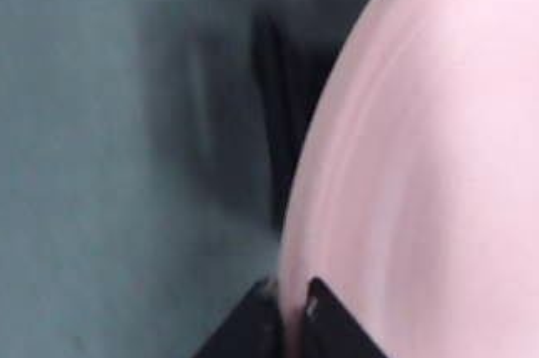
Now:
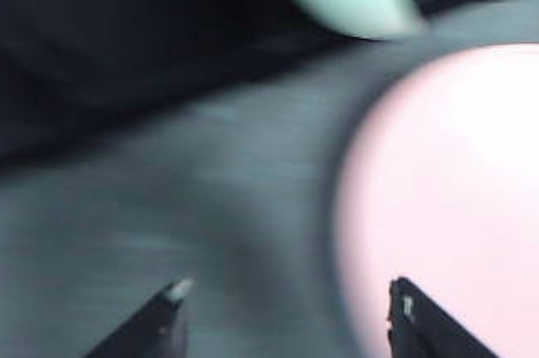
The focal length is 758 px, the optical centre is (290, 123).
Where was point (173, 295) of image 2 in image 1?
on the gripper
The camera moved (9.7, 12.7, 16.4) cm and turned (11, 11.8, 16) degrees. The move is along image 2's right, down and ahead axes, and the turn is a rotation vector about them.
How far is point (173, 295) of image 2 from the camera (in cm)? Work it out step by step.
In image 1: it moves with the camera, so can't triangulate
Depth ≈ 11.6 cm
